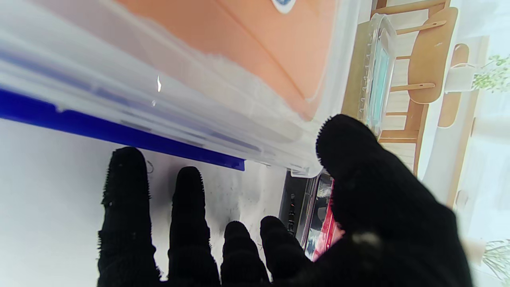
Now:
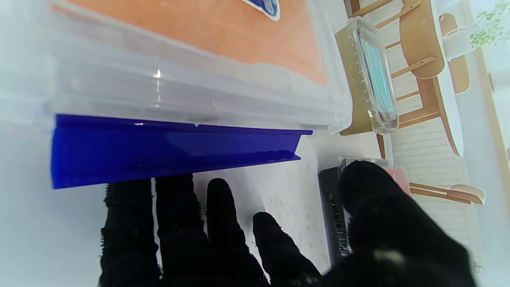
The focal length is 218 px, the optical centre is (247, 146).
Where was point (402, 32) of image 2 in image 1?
[415, 48]
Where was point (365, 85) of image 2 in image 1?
[364, 93]
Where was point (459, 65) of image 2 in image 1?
[453, 100]
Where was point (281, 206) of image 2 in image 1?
[241, 196]
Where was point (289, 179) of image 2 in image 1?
[258, 169]
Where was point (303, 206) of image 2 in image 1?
[263, 198]
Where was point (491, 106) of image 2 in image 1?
[462, 149]
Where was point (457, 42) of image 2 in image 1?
[460, 77]
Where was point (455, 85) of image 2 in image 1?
[441, 118]
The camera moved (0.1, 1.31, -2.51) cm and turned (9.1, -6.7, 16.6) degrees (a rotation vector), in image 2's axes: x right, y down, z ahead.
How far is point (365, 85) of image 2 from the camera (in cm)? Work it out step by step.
Same point in image 1: (364, 93)
Lens distortion: small
With the camera's turn undone = (364, 93) rotated by (-9.1, 6.7, -16.6) degrees = (377, 90)
Disparity in x = 377 - 365 = 12 px
Pixels from centre = 377 - 247 = 130 px
Depth = (focal length × move right - pixels from centre × move ahead) / disparity = (218 × 0.1 - 130 × (-2.51)) / 12 = (21.8 - (-326.3)) / 12 = 348.1 / 12 = 29.0 cm
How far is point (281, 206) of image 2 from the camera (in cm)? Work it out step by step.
Same point in image 1: (241, 196)
Lens distortion: small
With the camera's turn undone = (241, 196) rotated by (-9.1, 6.7, -16.6) degrees = (287, 230)
Disparity in y = 230 - 206 = 24 px
Pixels from centre = 230 - 146 = 84 px
Depth = (focal length × move down - pixels from centre × move ahead) / disparity = (218 × 1.31 - 84 × (-2.51)) / 24 = (285.58 - (-210.84)) / 24 = 496.42 / 24 = 20.7 cm
